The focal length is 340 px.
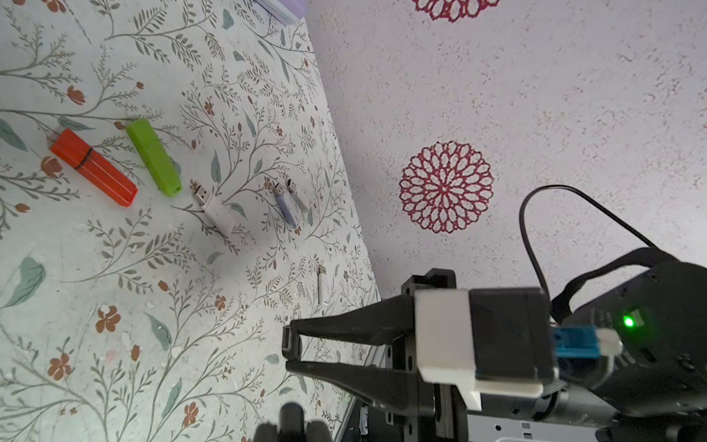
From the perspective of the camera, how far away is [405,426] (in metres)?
0.197

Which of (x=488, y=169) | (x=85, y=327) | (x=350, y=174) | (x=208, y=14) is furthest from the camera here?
(x=350, y=174)

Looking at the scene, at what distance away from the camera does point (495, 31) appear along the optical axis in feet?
2.109

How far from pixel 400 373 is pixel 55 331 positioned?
0.197 meters

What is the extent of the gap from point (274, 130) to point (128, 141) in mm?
235

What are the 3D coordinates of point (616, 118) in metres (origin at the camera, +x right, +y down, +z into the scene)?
(0.415, -0.151, 0.636)

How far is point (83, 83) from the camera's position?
0.206 m

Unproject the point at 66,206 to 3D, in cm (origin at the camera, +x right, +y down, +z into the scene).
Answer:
(-17.2, -0.8, 18.0)

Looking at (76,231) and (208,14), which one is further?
(208,14)

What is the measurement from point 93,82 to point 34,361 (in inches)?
6.71

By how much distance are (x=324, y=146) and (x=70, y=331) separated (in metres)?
0.483

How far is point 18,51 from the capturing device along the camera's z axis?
173 millimetres

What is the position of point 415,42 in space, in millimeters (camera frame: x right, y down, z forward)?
(106, -306, 676)

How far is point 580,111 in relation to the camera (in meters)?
0.644

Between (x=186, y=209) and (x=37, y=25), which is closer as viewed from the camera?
(x=37, y=25)

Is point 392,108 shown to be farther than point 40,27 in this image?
Yes

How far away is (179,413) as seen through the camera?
223mm

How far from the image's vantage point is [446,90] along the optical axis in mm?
685

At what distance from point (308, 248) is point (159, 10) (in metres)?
0.300

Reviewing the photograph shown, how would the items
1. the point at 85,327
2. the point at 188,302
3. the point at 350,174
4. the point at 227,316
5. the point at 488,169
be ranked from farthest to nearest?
the point at 350,174
the point at 488,169
the point at 227,316
the point at 188,302
the point at 85,327

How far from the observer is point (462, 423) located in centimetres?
19.3

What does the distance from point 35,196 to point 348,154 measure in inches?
24.72

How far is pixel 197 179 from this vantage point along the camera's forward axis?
294 mm
